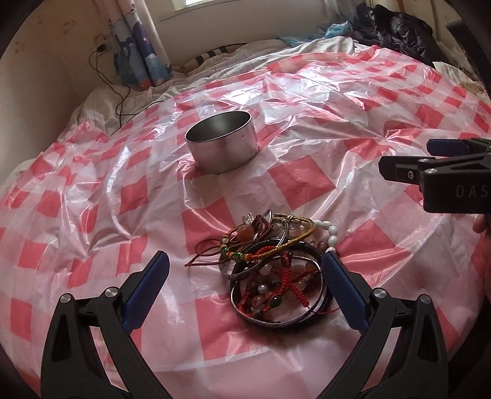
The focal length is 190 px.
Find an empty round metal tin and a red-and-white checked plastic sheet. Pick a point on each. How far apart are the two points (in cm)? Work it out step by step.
Empty round metal tin: pixel (222, 141), depth ≈ 21.8 cm
Red-and-white checked plastic sheet: pixel (122, 190), depth ≈ 27.2 cm
Offset in the image plane ≈ 18.6 cm
Depth offset = 27.2 - 21.8 = 5.4 cm
Straight-line distance = √(offset in the image plane² + depth offset²) = √(18.6² + 5.4²) = 19.4 cm
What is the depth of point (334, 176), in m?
0.193
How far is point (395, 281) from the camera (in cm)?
9.5
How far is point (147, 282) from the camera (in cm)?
8.0
